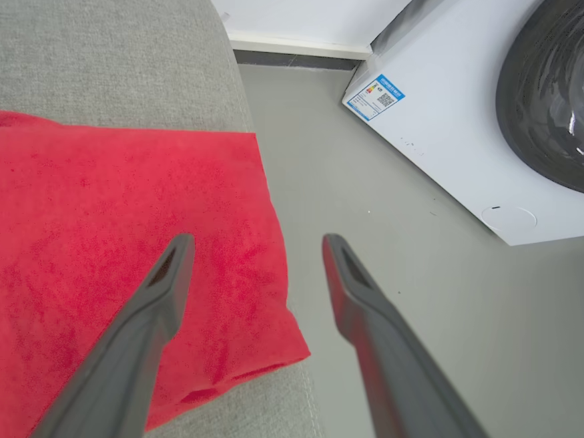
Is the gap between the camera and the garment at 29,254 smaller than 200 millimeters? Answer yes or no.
Yes

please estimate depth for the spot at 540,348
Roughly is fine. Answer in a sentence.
The distance between the lens and the spot at 540,348 is 823 millimeters.

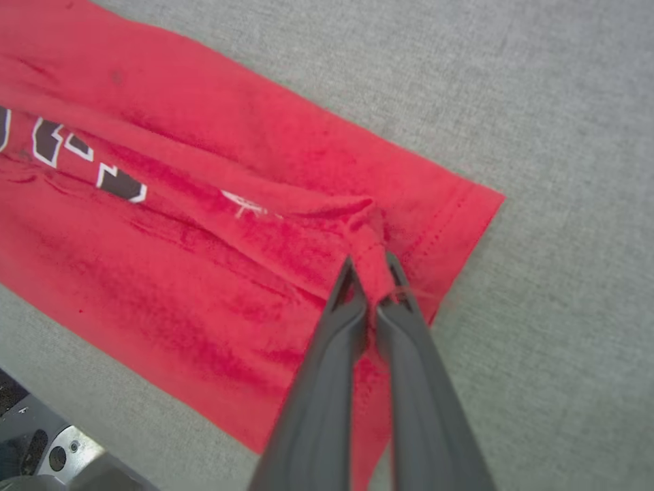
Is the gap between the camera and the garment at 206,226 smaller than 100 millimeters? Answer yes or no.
No

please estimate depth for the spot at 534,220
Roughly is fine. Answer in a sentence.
The distance between the lens and the spot at 534,220 is 125 millimeters.

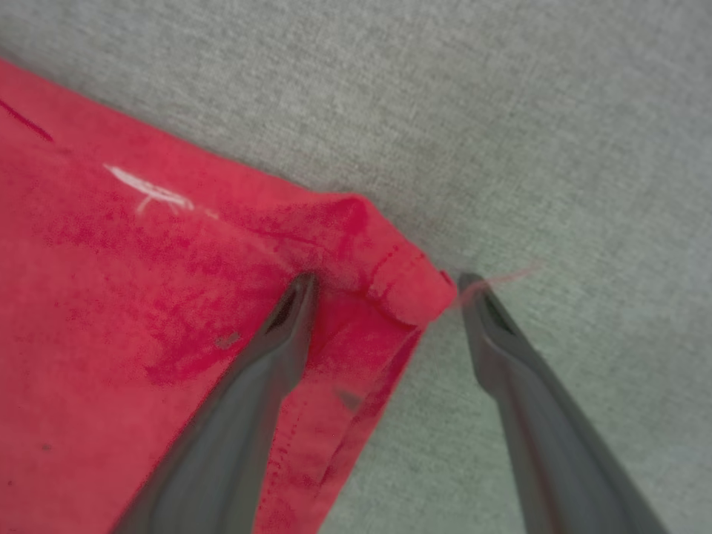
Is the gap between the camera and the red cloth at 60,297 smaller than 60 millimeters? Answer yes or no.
No

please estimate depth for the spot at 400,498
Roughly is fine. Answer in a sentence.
The distance between the lens and the spot at 400,498 is 114 millimeters.

